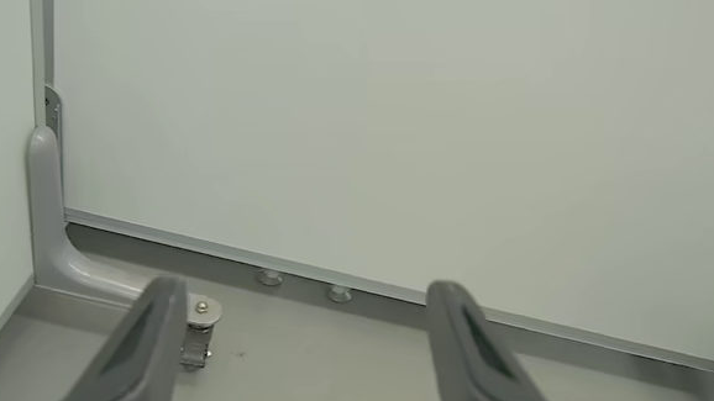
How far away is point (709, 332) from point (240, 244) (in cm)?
59.3

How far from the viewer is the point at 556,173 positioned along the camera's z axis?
2.204 feet

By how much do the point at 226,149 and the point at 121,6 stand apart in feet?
0.562

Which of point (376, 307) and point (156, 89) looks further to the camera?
point (376, 307)

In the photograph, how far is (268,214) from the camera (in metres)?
0.684

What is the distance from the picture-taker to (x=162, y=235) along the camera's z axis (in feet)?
2.277

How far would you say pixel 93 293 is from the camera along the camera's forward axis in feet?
1.897

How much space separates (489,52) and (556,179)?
0.162 m

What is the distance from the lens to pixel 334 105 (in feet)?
2.052

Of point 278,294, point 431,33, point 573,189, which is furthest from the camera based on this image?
point 278,294

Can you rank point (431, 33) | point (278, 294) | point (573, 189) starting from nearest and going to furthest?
point (431, 33), point (573, 189), point (278, 294)

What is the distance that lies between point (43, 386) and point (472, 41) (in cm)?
53.5

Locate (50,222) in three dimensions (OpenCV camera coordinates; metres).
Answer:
(-0.290, 0.019, 0.544)

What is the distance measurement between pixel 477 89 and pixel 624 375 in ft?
1.551

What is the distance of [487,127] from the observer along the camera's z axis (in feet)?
2.110

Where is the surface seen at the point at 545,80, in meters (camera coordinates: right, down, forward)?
(0.180, -0.114, 0.623)

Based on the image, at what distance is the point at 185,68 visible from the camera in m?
0.600

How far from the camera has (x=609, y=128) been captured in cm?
64.9

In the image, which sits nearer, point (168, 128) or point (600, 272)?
point (168, 128)

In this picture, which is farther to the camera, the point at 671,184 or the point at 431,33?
the point at 671,184

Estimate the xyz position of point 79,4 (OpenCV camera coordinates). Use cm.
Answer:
(-26.3, -18.8, 56.6)

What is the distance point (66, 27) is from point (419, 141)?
369mm

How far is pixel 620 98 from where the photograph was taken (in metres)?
0.634
